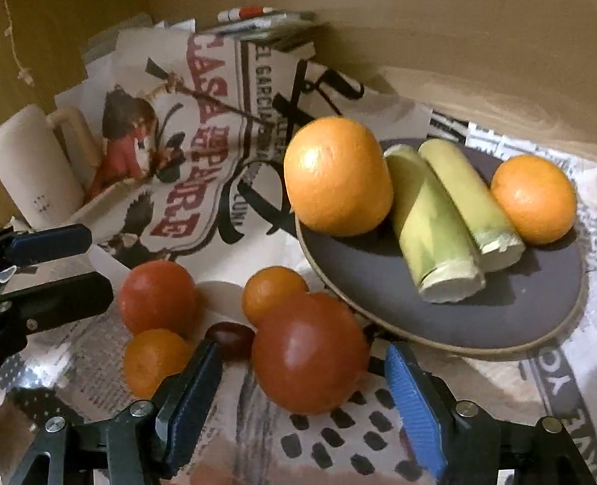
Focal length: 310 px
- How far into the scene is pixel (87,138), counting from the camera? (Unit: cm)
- It's about 28.4 cm away.
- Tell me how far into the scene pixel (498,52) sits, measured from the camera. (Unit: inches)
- The depth is 8.1 in.
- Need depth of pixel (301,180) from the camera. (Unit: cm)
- Around 15.0 cm.
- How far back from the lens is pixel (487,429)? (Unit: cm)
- Roughly 5.8 cm.
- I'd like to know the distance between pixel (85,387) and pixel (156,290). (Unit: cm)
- 7.6 cm
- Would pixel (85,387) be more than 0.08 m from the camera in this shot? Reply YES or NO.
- YES
